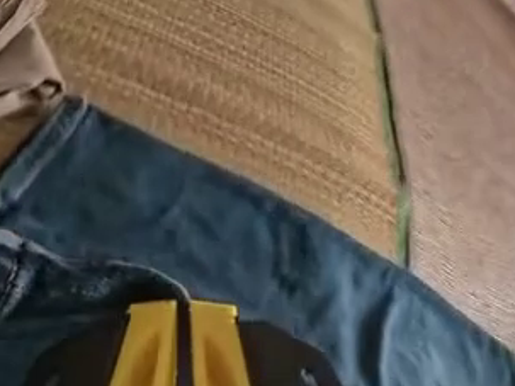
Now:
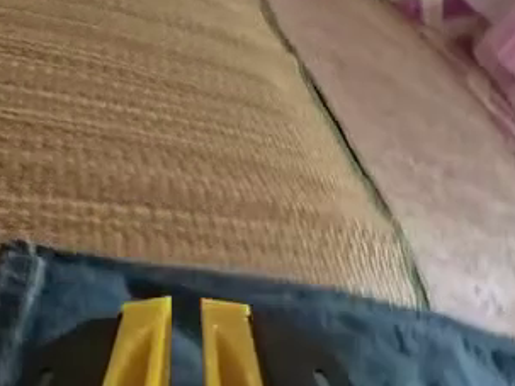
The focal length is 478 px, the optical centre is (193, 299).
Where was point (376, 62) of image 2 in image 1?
[465, 64]
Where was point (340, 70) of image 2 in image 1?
[420, 59]
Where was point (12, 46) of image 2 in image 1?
out of view
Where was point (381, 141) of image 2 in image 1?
[430, 128]
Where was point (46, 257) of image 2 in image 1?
[92, 114]
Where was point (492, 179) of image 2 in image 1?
out of view
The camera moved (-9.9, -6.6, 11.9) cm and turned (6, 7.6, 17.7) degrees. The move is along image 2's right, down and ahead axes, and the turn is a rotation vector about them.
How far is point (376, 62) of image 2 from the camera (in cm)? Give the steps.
In image 1: (465, 64)
Lens distortion: too large to triangulate
Depth ≈ 107.2 cm
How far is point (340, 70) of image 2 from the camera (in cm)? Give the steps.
In image 1: (420, 59)
Lens distortion: too large to triangulate
Depth ≈ 89.3 cm
